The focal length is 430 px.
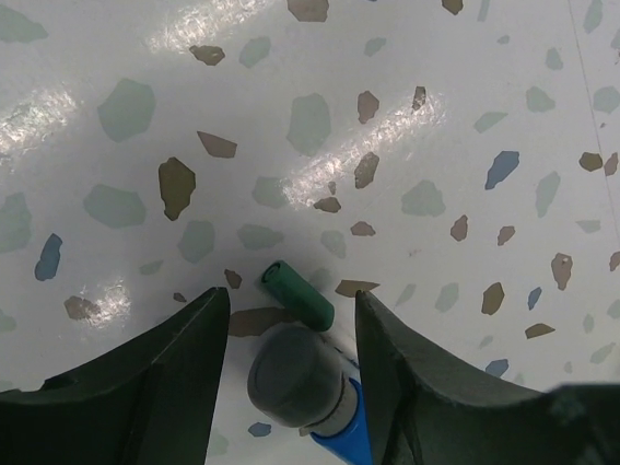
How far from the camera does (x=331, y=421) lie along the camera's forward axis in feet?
0.507

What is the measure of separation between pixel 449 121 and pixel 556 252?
0.289 ft

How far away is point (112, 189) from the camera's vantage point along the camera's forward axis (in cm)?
13.6

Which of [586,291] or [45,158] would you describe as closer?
[45,158]

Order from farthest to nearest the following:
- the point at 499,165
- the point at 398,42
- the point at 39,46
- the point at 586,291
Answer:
1. the point at 586,291
2. the point at 499,165
3. the point at 398,42
4. the point at 39,46

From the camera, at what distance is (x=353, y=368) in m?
0.181

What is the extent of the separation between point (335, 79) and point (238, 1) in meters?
0.039

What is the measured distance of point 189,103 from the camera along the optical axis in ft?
0.441

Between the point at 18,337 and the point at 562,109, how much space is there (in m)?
0.222

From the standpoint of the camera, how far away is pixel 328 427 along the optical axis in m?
0.156

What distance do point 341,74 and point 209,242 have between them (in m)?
0.074

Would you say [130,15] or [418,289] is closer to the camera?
[130,15]

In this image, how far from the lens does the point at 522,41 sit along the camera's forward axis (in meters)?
0.160

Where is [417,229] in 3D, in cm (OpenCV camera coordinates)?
(4.3, -0.1, 17.2)

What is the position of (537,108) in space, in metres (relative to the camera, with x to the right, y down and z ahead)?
(0.093, -0.050, 0.171)

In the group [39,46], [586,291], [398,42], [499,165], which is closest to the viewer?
[39,46]

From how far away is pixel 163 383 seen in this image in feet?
0.265

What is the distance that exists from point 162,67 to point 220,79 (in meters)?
0.018

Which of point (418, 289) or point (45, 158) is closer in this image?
point (45, 158)

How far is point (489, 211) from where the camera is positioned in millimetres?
180

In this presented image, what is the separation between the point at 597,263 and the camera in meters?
0.208

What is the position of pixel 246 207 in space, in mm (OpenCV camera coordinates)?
(-22, -9, 150)

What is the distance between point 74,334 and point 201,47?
105 mm
